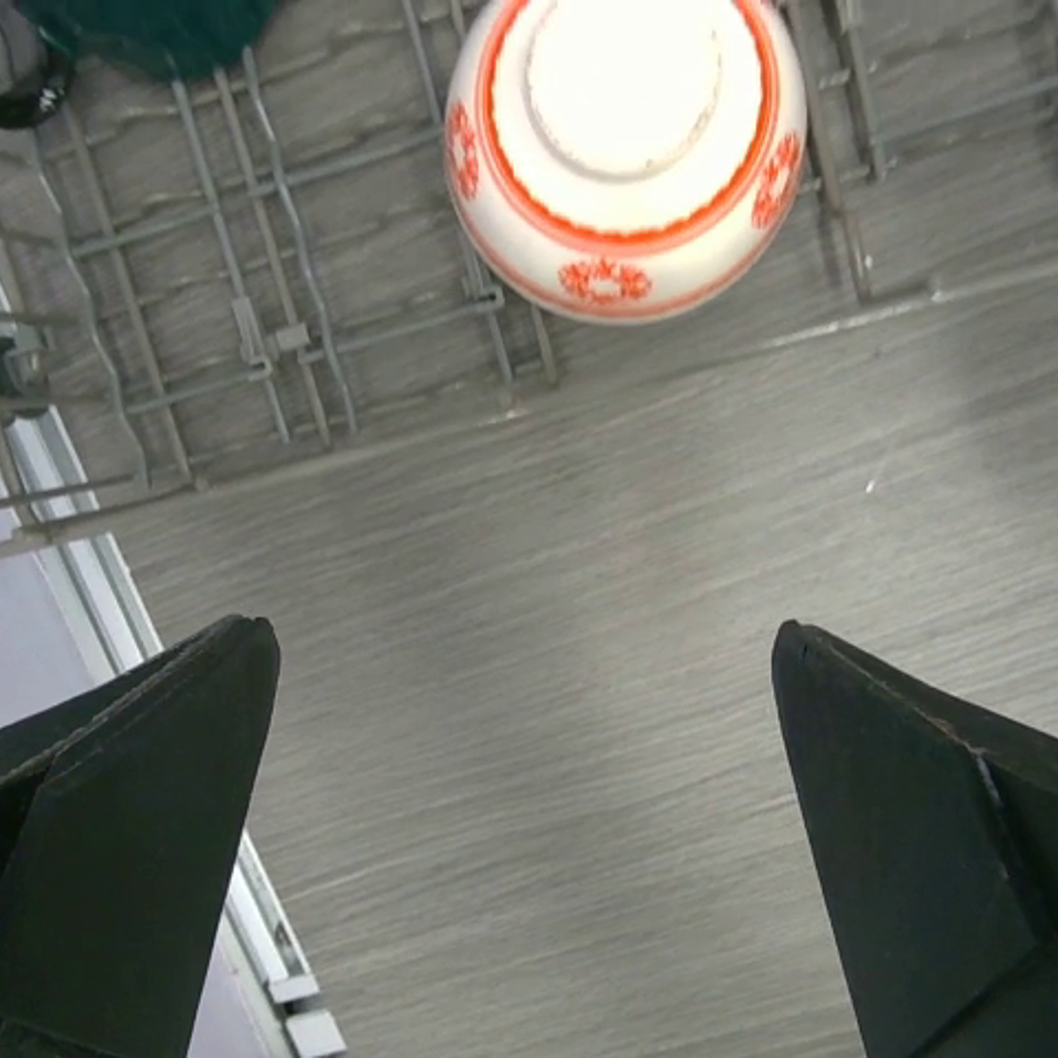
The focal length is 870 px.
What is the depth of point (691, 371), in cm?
28.8
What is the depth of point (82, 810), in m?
0.086
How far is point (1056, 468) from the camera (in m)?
0.279
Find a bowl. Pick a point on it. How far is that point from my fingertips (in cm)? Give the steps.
Where the fingertips would meet: pixel (522, 640), depth: about 14.9 cm
Bowl: pixel (624, 133), depth: about 21.8 cm
Forward = object depth - fingertip depth = 21.8 - 14.9 = 6.9 cm
Right of the fingertips: about 2.4 cm
Down from the fingertips: about -12.0 cm
Straight-line distance = sqrt(forward^2 + right^2 + down^2) = sqrt(6.9^2 + 2.4^2 + (-12.0)^2) = 14.0 cm
